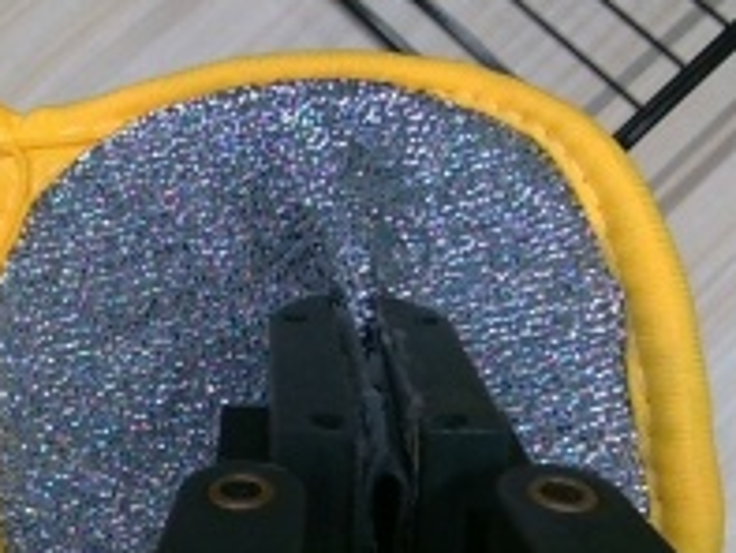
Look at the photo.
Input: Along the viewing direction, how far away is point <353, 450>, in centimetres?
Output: roughly 8.0 centimeters
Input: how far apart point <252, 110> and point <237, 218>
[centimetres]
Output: roughly 2.0 centimeters
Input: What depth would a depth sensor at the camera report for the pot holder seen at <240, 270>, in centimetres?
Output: roughly 13.6 centimeters
